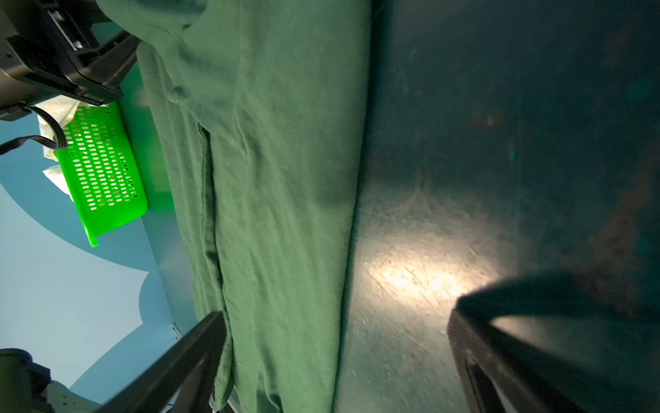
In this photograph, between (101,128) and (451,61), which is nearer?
(451,61)

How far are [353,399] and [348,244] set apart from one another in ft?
0.36

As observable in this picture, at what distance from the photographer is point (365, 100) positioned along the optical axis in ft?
0.32

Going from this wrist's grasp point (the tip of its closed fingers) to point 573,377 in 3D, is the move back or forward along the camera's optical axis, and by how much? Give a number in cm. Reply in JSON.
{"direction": "back", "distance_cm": 2.0}

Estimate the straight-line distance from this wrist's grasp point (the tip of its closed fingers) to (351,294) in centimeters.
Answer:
4.1

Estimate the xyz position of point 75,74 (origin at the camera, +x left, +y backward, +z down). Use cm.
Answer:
(21.8, -19.6, -9.4)

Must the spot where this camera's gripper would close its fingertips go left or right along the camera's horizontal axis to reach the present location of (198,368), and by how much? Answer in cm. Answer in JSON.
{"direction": "left", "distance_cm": 4.5}

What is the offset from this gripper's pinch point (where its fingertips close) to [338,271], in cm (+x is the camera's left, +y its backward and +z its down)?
(-0.5, -3.8, -0.9)

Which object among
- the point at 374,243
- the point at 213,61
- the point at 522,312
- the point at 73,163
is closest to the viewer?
the point at 522,312

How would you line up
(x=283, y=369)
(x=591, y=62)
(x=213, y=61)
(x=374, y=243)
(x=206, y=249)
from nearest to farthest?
(x=591, y=62)
(x=374, y=243)
(x=213, y=61)
(x=283, y=369)
(x=206, y=249)

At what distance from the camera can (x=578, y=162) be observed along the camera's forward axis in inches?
2.44

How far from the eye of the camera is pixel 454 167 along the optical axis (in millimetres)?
82

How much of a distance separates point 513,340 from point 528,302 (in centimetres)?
1.6

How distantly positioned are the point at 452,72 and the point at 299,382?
0.758 feet

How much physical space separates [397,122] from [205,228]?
0.722ft

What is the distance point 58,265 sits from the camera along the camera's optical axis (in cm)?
53.8

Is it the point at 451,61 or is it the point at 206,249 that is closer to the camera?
the point at 451,61

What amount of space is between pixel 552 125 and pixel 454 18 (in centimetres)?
4.1

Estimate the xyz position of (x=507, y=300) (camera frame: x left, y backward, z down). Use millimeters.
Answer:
(-62, -81, 35)

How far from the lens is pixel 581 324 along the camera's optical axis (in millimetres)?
70

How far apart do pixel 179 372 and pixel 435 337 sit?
99 mm

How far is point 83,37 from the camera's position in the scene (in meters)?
0.18

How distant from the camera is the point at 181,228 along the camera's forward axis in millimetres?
303

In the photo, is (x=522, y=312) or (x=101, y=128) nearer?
(x=522, y=312)

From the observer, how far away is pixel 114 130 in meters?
0.42

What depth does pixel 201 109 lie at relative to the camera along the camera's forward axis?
16.7 centimetres

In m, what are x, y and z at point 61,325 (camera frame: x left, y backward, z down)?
(0.636, -0.544, 0.291)
